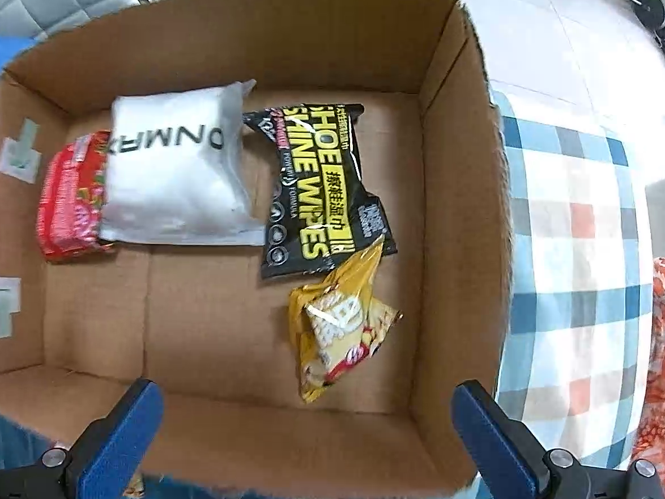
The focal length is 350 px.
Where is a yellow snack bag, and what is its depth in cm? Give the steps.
Location: (343, 329)
Opposite edges: (319, 282), (365, 359)
Size in the image = √((365 - 319)² + (359 - 282)²) = 90 px
True size ≈ 5.8 cm
Depth = focal length × true size / size in the image = 350 × 5.8 / 90 = 22.6 cm
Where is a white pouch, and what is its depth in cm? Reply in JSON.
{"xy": [173, 176], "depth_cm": 23.2}
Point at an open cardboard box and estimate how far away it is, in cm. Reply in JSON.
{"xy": [252, 453], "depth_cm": 19.0}
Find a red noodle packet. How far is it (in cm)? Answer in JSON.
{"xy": [68, 198], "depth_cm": 24.6}
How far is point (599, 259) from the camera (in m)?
0.255
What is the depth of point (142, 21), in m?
0.186
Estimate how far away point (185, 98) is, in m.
0.237
